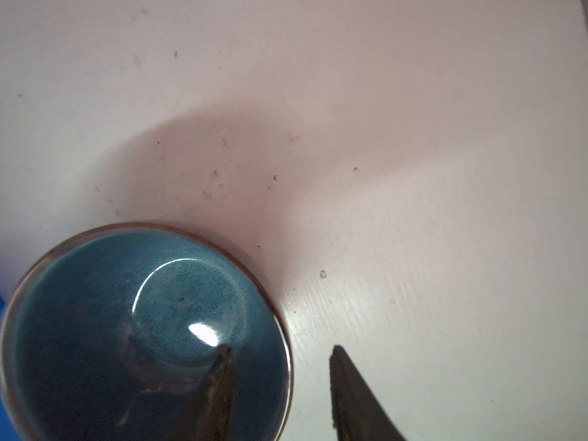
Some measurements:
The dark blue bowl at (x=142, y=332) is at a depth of 17 centimeters.
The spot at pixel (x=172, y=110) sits 16 centimeters from the camera.
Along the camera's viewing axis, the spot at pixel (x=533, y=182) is 17 centimeters out.
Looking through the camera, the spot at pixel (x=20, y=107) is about 15 centimeters away.
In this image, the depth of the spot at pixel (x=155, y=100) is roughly 16 centimeters.
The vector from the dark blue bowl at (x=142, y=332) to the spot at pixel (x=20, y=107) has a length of 16 centimeters.
